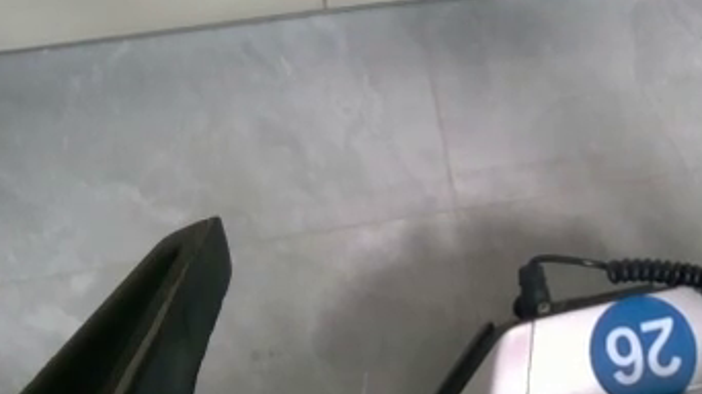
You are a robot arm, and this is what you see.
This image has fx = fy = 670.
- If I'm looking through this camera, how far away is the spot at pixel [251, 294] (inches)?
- 32in
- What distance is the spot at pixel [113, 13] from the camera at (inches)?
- 28in
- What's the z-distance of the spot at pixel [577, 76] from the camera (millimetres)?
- 864mm
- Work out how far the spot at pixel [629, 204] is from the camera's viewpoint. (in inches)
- 33in
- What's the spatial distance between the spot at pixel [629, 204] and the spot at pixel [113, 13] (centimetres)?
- 63cm
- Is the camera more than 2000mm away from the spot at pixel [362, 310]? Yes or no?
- no
